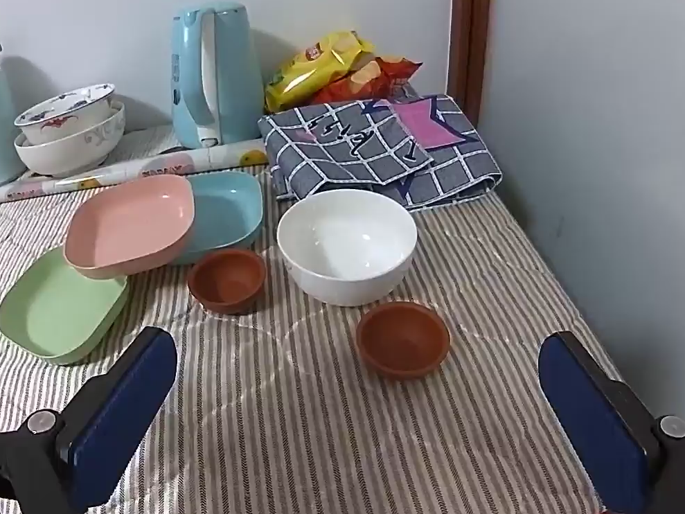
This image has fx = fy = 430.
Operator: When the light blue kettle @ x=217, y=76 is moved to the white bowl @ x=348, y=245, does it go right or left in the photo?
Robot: right
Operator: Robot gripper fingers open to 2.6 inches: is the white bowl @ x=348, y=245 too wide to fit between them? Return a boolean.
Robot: true
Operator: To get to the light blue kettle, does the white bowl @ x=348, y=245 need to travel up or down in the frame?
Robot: up
